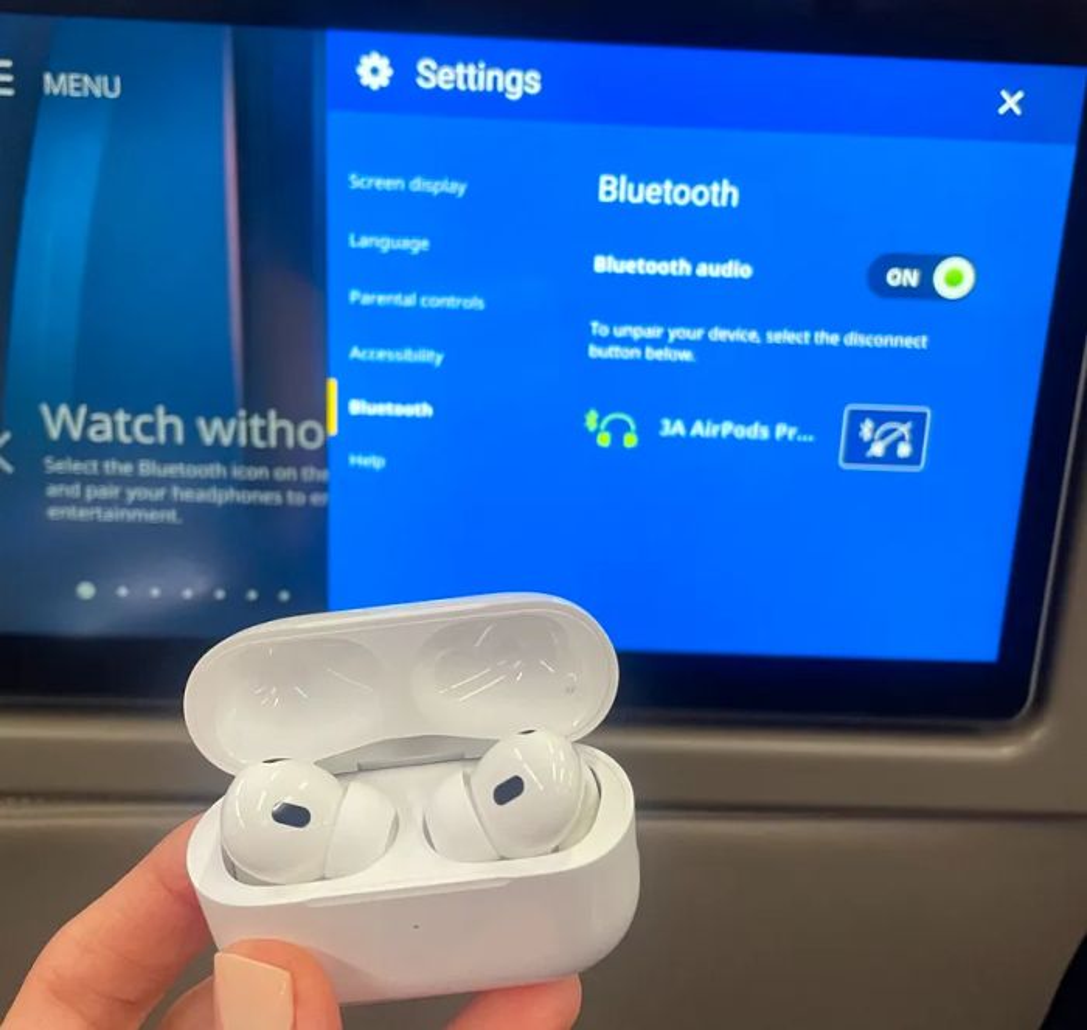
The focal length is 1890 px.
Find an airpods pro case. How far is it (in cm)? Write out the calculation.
Pixel: (406, 752)
Opposite edges: (263, 625), (592, 963)
Apparent span = √((592 - 263)² + (963 - 625)²) = 472 px
Real span ≈ 6.5 cm
Distance from the camera = focal length · real span / apparent span = 1890 · 6.5 / 472 = 26.0 cm
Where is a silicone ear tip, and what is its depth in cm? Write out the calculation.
Pixel: (457, 824)
Opposite edges: (441, 782), (472, 861)
Apparent span = √((472 - 441)² + (861 - 782)²) = 85 px
Real span ≈ 1.1 cm
Distance from the camera = focal length · real span / apparent span = 1890 · 1.1 / 85 = 24.5 cm
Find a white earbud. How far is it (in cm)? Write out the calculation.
Pixel: (302, 824)
Opposite edges: (221, 822), (395, 827)
Apparent span = √((395 - 221)² + (827 - 822)²) = 174 px
Real span ≈ 2.3 cm
Distance from the camera = focal length · real span / apparent span = 1890 · 2.3 / 174 = 25.0 cm
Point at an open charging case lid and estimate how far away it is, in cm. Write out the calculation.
Pixel: (399, 684)
Opposite edges: (185, 706), (614, 659)
Apparent span = √((614 - 185)² + (706 - 659)²) = 432 px
Real span ≈ 6.1 cm
Distance from the camera = focal length · real span / apparent span = 1890 · 6.1 / 432 = 26.7 cm
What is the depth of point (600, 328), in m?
0.302
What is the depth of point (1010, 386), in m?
0.306
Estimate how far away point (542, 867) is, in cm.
24.4
